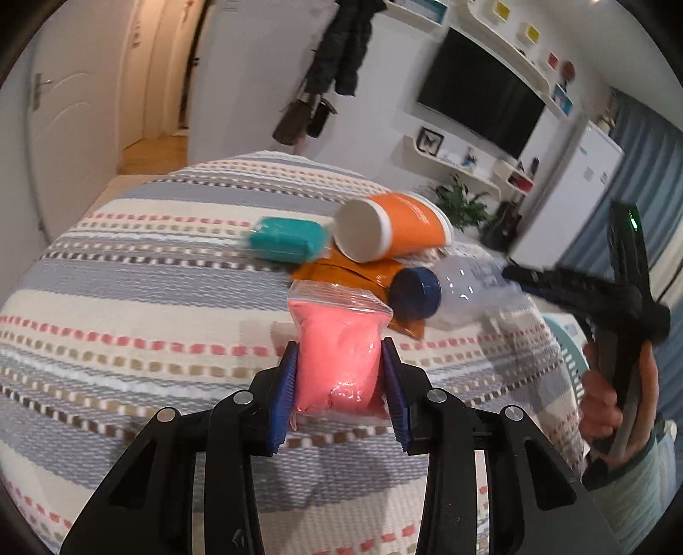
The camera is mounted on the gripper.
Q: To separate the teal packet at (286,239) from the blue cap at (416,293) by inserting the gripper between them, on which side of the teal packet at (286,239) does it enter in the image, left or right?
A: right
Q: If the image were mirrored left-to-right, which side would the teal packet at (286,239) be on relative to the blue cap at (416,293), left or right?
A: right
